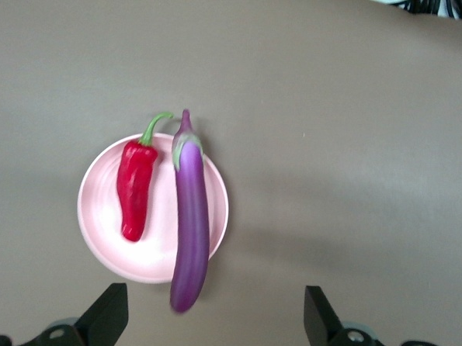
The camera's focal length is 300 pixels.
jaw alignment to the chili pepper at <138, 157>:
Left by 4.3 inches, up by 3.3 inches.
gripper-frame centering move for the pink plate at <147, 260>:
Left by 4.4 inches, down by 2.3 inches.
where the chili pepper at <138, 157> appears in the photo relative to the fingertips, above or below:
Above.
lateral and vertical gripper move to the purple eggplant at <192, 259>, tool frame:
Left by 1.6 inches, down by 1.5 inches.
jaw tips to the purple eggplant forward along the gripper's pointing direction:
7.4 inches.
